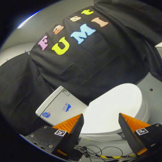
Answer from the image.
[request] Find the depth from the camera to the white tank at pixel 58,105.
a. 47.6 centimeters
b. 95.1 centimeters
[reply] a
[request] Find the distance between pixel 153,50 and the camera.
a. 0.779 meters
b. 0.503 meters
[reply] b
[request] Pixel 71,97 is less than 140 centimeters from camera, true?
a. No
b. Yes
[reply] b
